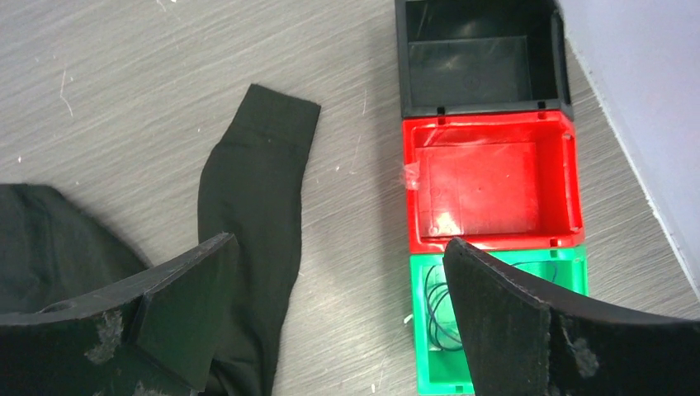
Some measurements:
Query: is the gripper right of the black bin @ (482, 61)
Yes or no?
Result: No.
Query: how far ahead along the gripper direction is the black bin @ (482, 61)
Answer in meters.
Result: Only counting the approach direction, the black bin @ (482, 61) is forward of the fingertip plane by 0.29 meters.
